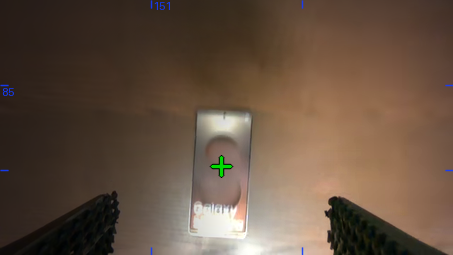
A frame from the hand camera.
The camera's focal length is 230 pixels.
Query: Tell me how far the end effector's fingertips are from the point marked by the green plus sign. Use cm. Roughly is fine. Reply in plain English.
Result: The point marked by the green plus sign is 22 cm away.
